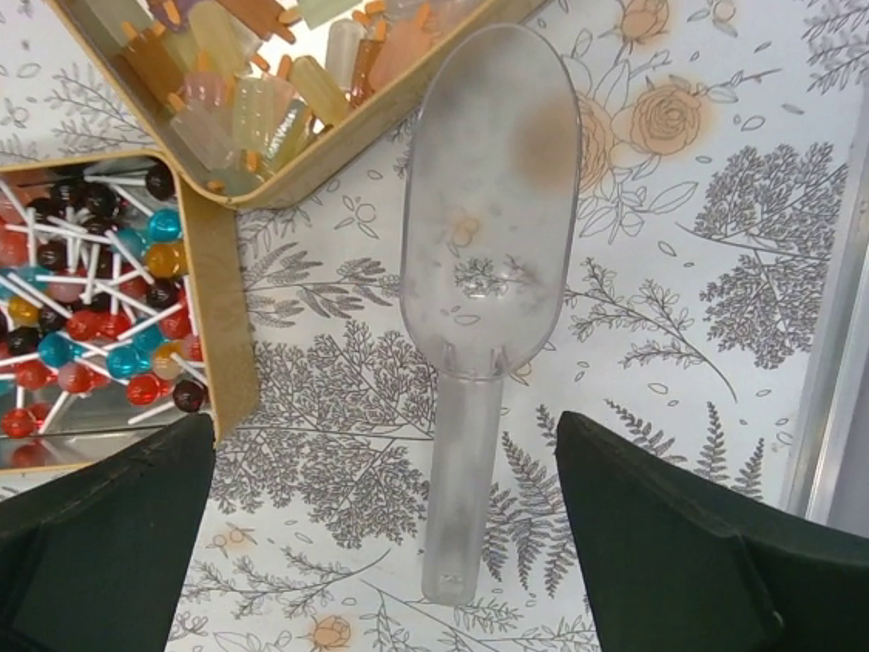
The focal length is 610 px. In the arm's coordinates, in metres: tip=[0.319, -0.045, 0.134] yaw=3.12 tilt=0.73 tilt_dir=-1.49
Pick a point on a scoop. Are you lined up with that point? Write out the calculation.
Scoop: at (494, 149)
Going straight down, the gripper lands at: (412, 353)
Error right in the picture ≈ 0.033 m
Error up in the picture ≈ 0.085 m
Picture right, in the arm's axes = (cos(yaw), sin(yaw)) = (cos(3.12), sin(3.12)) = (-1.000, 0.022)
Picture up, in the arm's axes = (-sin(yaw), cos(yaw)) = (-0.022, -1.000)
Move = error right * picture right + error up * picture up = 0.033 * (-1.000, 0.022) + 0.085 * (-0.022, -1.000) = (-0.035, -0.084) m
New position = tip + move = (0.319, -0.045) + (-0.035, -0.084) = (0.284, -0.129) m
Distance to move = sqrt((-0.035)^2 + (-0.084)^2) = 0.091 m
Lined up (within 0.02 m)? 0.091 >= 0.02, so no
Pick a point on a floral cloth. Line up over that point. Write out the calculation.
Floral cloth: at (721, 95)
Going straight down, the gripper lands at: (412, 353)
Error right in the picture ≈ 0.121 m
Error up in the picture ≈ 0.106 m
Picture right, in the arm's axes = (cos(yaw), sin(yaw)) = (cos(3.12), sin(3.12)) = (-1.000, 0.022)
Picture up, in the arm's axes = (-sin(yaw), cos(yaw)) = (-0.022, -1.000)
Move = error right * picture right + error up * picture up = 0.121 * (-1.000, 0.022) + 0.106 * (-0.022, -1.000) = (-0.123, -0.103) m
New position = tip + move = (0.319, -0.045) + (-0.123, -0.103) = (0.196, -0.148) m
Distance to move = sqrt((-0.123)^2 + (-0.103)^2) = 0.160 m
Lined up to begin with (within 0.02 m)? 0.160 >= 0.02, so no
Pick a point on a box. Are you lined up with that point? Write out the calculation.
Box: at (415, 81)
Going straight down, the gripper lands at: (412, 353)
Error right in the picture ≈ 0.003 m
Error up in the picture ≈ 0.101 m
Picture right, in the arm's axes = (cos(yaw), sin(yaw)) = (cos(3.12), sin(3.12)) = (-1.000, 0.022)
Picture up, in the arm's axes = (-sin(yaw), cos(yaw)) = (-0.022, -1.000)
Move = error right * picture right + error up * picture up = 0.003 * (-1.000, 0.022) + 0.101 * (-0.022, -1.000) = (-0.005, -0.101) m
New position = tip + move = (0.319, -0.045) + (-0.005, -0.101) = (0.314, -0.146) m
Distance to move = sqrt((-0.005)^2 + (-0.101)^2) = 0.101 m
Lined up (within 0.02 m)? 0.101 >= 0.02, so no
